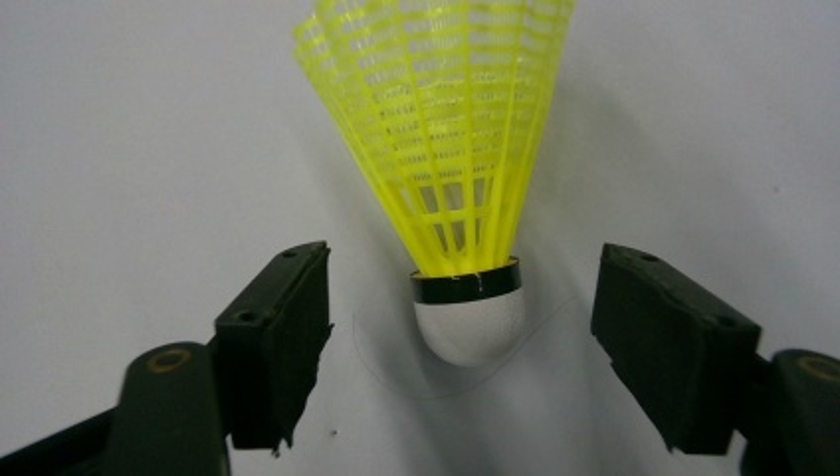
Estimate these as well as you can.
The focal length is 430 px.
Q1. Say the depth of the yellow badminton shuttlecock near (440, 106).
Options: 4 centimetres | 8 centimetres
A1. 8 centimetres

